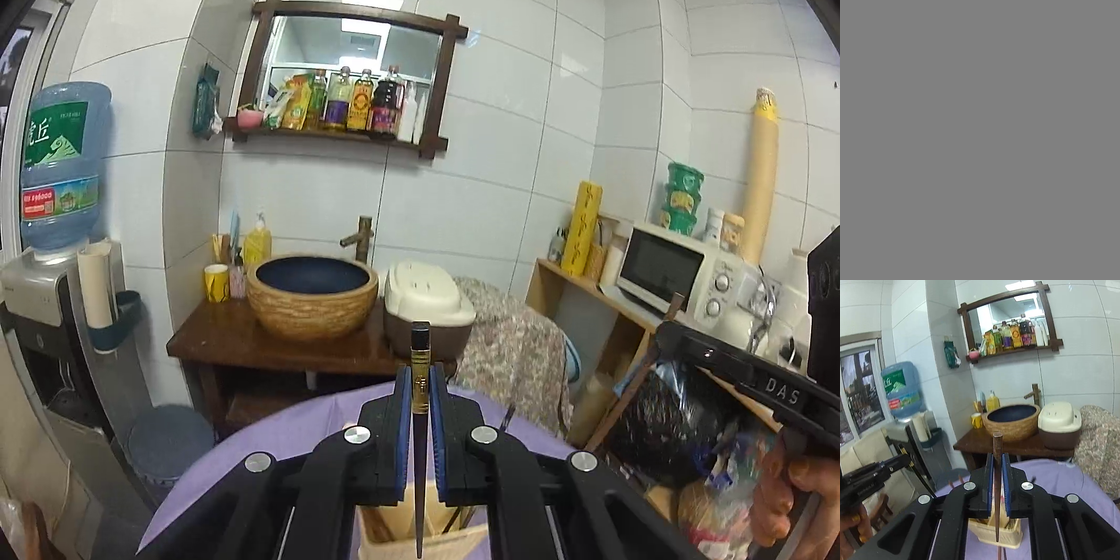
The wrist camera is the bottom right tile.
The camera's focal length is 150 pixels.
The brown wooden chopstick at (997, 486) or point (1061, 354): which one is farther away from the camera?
point (1061, 354)
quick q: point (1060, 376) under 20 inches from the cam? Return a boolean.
false
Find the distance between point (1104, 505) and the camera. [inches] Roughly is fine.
11
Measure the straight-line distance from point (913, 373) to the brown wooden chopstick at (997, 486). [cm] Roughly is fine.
108
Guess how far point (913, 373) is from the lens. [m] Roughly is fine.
0.98
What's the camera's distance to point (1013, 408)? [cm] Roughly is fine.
110
